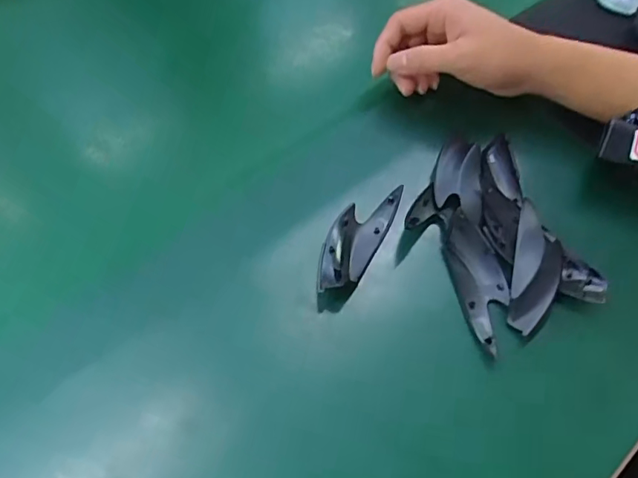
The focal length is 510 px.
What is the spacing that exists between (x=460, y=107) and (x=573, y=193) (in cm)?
11.3

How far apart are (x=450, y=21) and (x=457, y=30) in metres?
0.017

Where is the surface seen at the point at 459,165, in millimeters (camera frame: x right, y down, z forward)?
(106, -55, 382)

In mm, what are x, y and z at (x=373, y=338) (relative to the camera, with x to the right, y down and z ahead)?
(40, 72, 369)

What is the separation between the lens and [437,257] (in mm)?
355

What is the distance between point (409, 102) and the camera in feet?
1.428

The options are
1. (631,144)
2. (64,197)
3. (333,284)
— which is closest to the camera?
(333,284)

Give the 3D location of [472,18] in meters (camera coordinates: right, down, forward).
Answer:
(0.120, -0.171, 0.393)

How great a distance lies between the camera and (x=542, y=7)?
54.1 centimetres

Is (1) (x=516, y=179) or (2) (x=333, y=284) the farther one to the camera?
(1) (x=516, y=179)

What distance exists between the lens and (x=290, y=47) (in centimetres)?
78.8

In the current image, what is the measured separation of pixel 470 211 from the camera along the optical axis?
358 mm

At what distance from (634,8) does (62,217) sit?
95.8 cm

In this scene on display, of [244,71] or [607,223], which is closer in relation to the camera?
[607,223]

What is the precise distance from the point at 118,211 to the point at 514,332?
2.823 feet

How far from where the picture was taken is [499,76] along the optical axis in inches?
15.59

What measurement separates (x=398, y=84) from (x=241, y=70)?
602 mm

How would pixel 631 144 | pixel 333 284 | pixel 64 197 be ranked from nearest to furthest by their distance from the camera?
pixel 333 284 < pixel 631 144 < pixel 64 197

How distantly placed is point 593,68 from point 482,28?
0.088 metres

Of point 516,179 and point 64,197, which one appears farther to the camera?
point 64,197

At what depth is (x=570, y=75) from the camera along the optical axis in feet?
1.221

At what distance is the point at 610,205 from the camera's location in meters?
0.375

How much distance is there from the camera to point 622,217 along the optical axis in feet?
1.223
